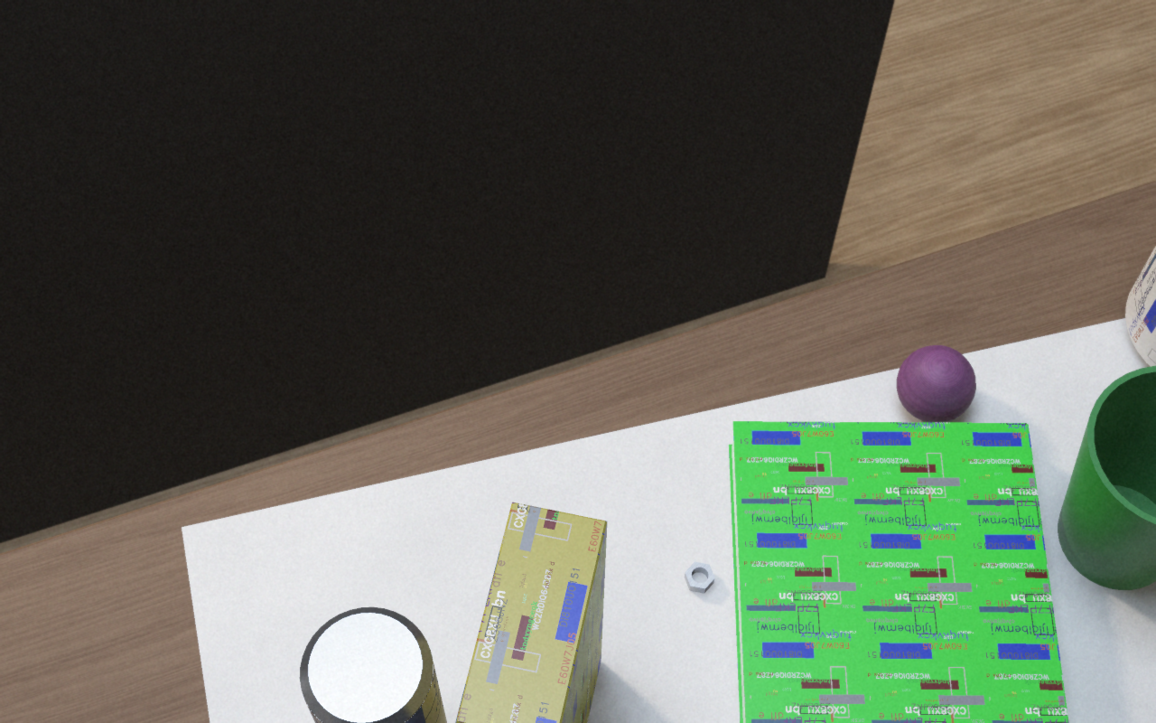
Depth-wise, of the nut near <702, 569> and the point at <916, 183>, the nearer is the nut near <702, 569>.
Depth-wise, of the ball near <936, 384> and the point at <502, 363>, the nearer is the ball near <936, 384>.
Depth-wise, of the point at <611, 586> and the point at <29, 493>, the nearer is the point at <611, 586>.
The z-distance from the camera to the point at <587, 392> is 0.88 meters.
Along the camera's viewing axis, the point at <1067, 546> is 0.82 meters out.
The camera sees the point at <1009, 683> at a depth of 0.77 meters.
